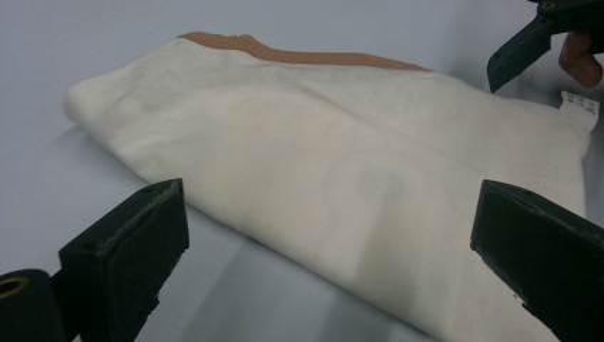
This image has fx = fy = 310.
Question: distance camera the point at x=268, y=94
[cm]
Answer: 17.1

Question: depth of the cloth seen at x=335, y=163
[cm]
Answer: 15.1

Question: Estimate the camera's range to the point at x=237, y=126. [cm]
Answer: 15.6

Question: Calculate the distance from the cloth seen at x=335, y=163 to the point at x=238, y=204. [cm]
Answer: 5.1

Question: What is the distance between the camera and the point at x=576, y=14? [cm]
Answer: 16.7

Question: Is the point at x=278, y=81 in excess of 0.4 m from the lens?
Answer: No

